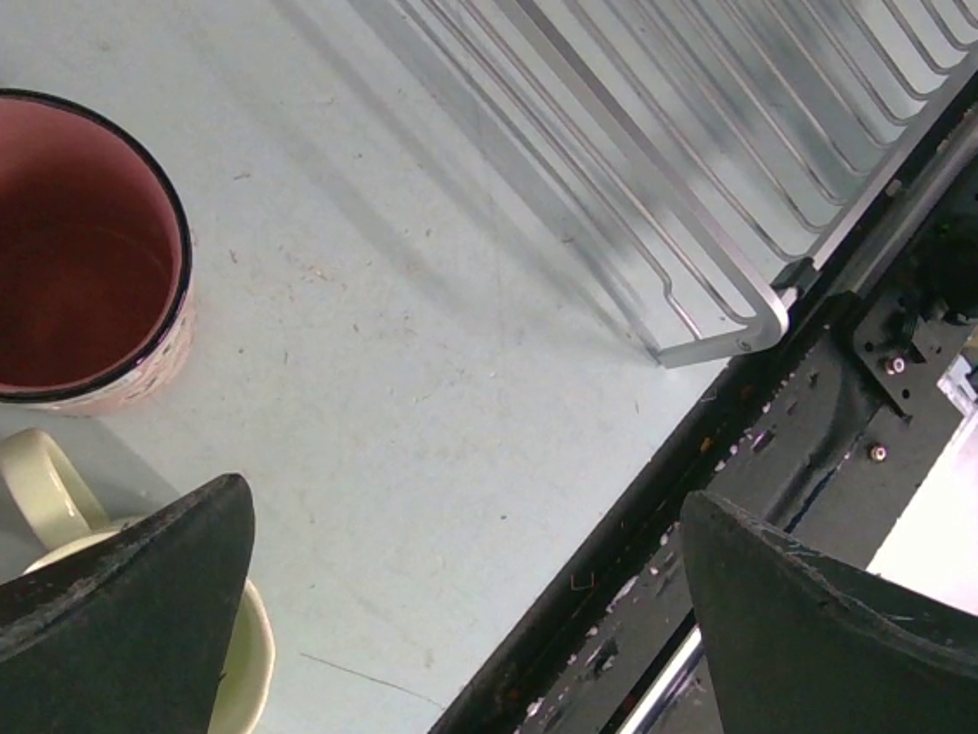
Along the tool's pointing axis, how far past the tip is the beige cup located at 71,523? 1.8 in
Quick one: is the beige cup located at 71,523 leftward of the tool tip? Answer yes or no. Yes
